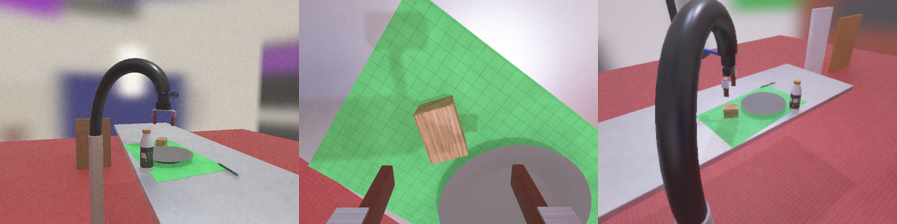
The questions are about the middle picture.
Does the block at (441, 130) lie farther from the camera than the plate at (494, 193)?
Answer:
Nope.
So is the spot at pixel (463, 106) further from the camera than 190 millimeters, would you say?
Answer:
Yep.
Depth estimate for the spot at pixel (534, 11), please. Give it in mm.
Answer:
240
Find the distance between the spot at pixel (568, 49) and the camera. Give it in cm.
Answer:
25.2
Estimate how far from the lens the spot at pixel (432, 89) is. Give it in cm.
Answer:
26.9
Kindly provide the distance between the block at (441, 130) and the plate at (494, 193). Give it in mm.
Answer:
154
